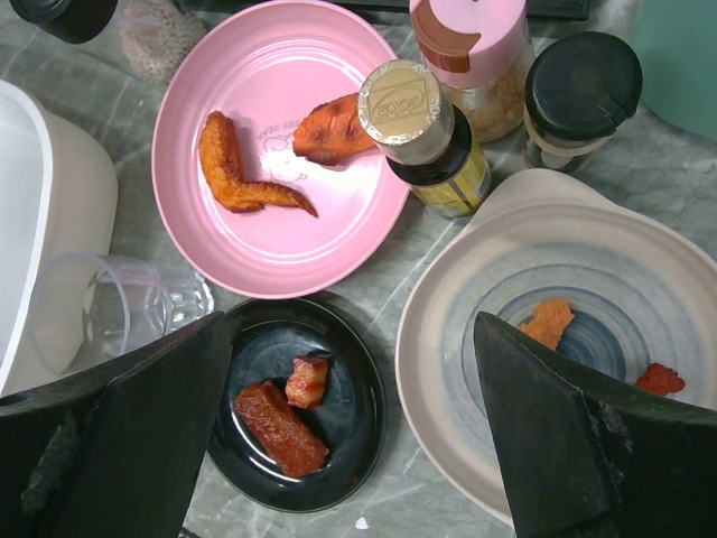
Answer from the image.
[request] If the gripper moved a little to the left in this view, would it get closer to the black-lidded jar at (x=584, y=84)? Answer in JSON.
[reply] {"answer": "no"}
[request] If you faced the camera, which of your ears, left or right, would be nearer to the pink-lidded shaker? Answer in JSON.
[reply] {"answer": "left"}
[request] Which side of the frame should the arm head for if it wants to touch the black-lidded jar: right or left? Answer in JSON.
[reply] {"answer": "right"}
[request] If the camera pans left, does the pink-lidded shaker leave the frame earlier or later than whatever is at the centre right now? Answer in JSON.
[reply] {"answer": "earlier"}
